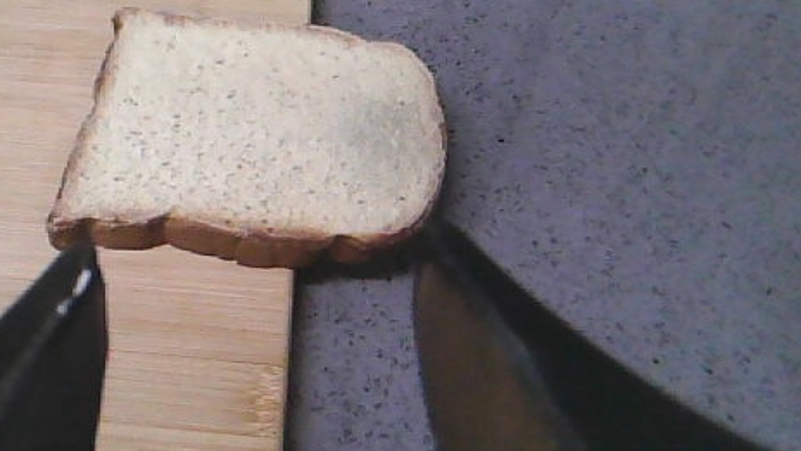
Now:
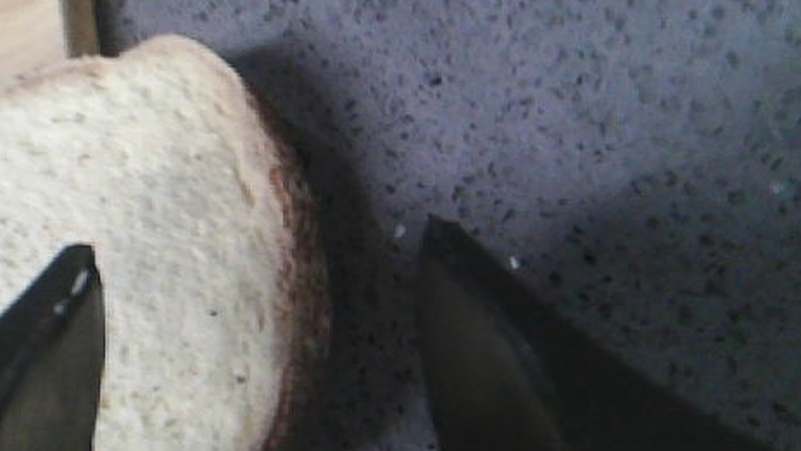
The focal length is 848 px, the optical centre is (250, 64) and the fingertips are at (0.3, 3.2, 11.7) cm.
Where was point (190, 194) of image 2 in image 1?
[394, 116]
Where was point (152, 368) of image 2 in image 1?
[357, 177]
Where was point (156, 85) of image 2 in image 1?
[385, 63]
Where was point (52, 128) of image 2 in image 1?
[319, 56]
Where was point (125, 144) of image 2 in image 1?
[361, 80]
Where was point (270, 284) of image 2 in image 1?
[429, 167]
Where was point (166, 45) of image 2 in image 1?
[396, 48]
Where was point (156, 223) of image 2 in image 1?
[372, 120]
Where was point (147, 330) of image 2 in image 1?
[358, 161]
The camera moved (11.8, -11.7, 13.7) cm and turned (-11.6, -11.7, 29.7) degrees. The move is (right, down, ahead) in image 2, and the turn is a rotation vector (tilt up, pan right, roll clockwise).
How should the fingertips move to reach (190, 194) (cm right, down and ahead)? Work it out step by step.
Same point in image 1: (394, 116)
Lens distortion: small
Without the rotation = (394, 116) rotated by (11.6, 11.7, -29.7) degrees = (540, -183)
Disparity in y = -183 − 194 = -377 px
Pixels from centre = -183 − 64 = -247 px
Depth = (focal length × move down − pixels from centre × move ahead) / disparity = (848 × (-11.7) − (-247) × 13.7) / (-377) = (-9921.6 − (-3383.9)) / (-377) = -6537.7 / (-377) = 17.3 cm
Right of the camera = (x − centre x) × depth / focal length = (190 − 250) × 17.3 / 848 = -1.2 cm
Down from the camera = (y − centre y) × depth / focal length = (194 − 64) × 17.3 / 848 = 2.7 cm
Offset = (right, down, depth) − fingertips = (-1.2, 2.7, 17.3) − (0.3, 3.2, 11.7) = (-1.5, -0.5, 5.6) cm
If I closed now, would that point be between the fingertips? no
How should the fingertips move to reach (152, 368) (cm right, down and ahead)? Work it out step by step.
Same point in image 1: (357, 177)
Lens distortion: small
Without the rotation = (357, 177) rotated by (11.6, 11.7, -29.7) degrees = (533, -104)
Disparity in y = -104 − 368 = -472 px
Pixels from centre = -104 − 64 = -168 px
Depth = (focal length × move down − pixels from centre × move ahead) / disparity = (848 × (-11.7) − (-168) × 13.7) / (-472) = (-9921.6 − (-2301.6)) / (-472) = -7620 / (-472) = 16.1 cm
Right of the camera = (x − centre x) × depth / focal length = (152 − 250) × 16.1 / 848 = -1.9 cm
Down from the camera = (y − centre y) × depth / focal length = (368 − 64) × 16.1 / 848 = 5.8 cm
Offset = (right, down, depth) − fingertips = (-1.9, 5.8, 16.1) − (0.3, 3.2, 11.7) = (-2.2, 2.6, 4.4) cm
If I closed now, would that point be between the fingertips? no
